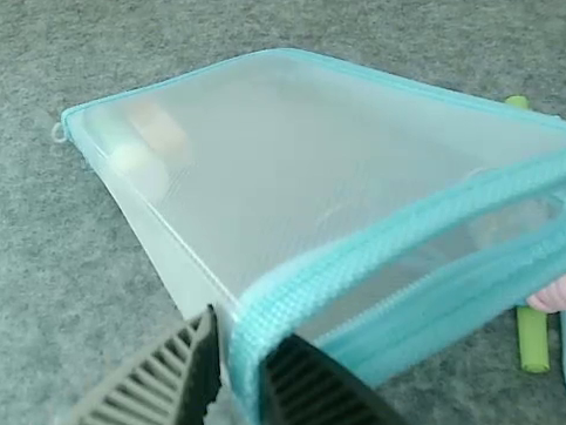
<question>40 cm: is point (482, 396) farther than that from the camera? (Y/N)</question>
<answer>N</answer>
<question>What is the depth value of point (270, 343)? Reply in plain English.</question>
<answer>In this image, the depth of point (270, 343) is roughly 10.3 cm.</answer>
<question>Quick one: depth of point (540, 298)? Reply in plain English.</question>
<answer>The camera sees point (540, 298) at a depth of 19.2 cm.</answer>
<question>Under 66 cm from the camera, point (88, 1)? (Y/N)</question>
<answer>Y</answer>
